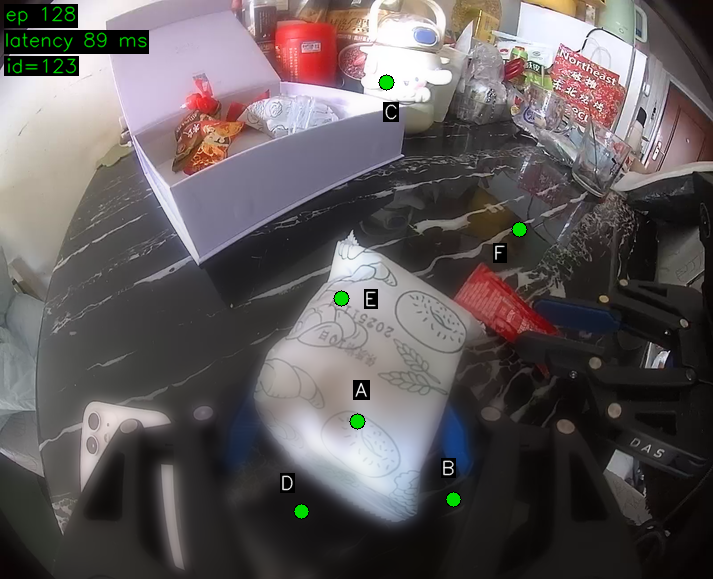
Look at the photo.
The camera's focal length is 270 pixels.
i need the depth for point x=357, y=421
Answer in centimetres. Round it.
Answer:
8 centimeters
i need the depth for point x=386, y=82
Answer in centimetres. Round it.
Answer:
24 centimeters
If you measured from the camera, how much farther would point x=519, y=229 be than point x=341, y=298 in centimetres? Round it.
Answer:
10 centimeters
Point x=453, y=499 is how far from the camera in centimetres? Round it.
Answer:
9 centimeters
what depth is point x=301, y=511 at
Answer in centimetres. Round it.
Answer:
8 centimeters
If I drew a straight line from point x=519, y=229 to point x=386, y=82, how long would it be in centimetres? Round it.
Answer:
21 centimeters
